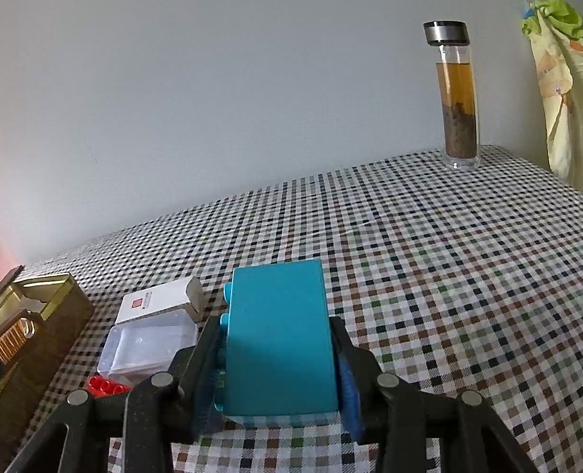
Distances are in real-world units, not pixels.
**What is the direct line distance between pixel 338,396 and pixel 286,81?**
Estimated: 41.4cm.

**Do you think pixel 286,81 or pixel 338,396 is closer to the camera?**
Going with pixel 338,396.

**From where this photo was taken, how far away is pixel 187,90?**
I'd estimate 38.3cm.

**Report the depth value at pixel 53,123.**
37.5cm.

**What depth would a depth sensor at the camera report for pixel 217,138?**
Pixel 217,138 sits about 42.4cm away.

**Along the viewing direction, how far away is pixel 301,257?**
That's 27.0cm.

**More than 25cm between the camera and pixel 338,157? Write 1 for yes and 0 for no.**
1

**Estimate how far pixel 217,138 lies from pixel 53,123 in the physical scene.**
Close to 33.4cm.

